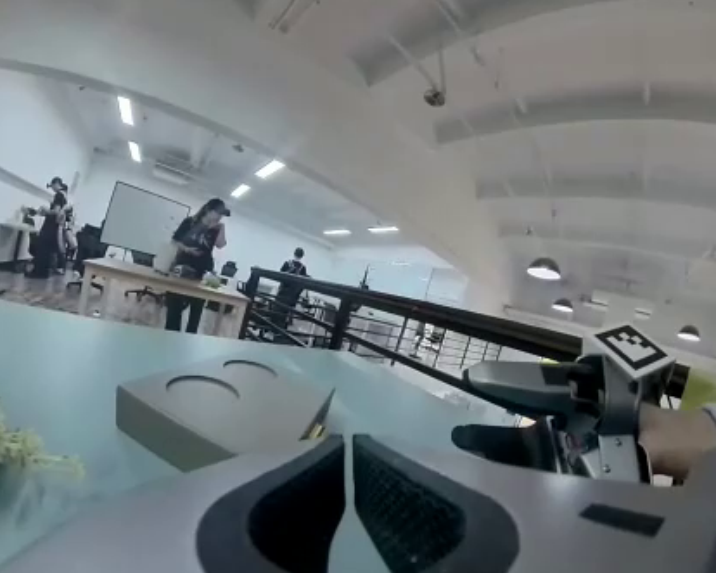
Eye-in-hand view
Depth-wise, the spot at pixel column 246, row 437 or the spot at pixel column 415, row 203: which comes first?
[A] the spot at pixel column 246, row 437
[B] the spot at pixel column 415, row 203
A
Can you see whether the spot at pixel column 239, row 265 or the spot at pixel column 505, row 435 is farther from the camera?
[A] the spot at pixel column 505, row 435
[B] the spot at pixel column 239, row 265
B
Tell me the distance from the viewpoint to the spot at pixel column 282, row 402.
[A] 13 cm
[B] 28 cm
B
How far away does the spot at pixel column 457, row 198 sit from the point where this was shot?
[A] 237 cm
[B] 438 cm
B
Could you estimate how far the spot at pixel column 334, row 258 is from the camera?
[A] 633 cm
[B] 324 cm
A
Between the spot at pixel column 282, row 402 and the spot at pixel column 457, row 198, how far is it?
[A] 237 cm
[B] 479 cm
B
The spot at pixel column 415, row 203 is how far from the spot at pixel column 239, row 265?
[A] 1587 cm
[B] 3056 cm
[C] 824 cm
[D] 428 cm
D
